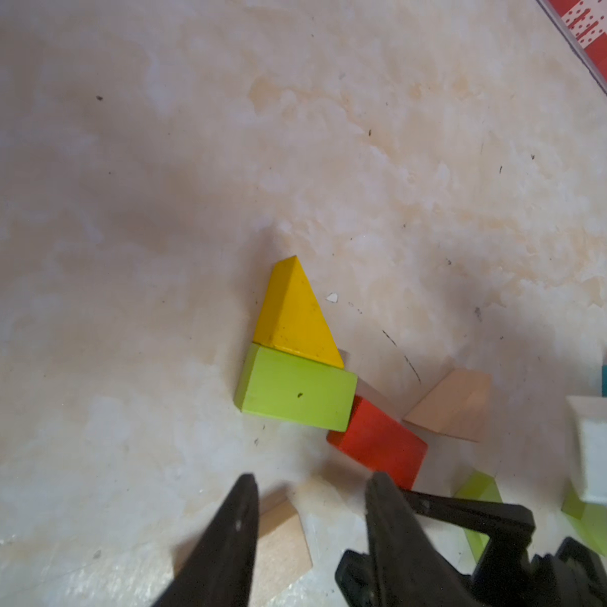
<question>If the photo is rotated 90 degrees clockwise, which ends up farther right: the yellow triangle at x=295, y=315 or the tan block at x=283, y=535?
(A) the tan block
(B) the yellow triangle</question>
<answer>B</answer>
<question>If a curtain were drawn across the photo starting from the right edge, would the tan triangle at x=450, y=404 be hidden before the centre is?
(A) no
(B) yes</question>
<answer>B</answer>
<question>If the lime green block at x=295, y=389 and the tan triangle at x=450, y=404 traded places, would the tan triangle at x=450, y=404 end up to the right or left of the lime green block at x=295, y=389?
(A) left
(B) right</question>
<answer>A</answer>
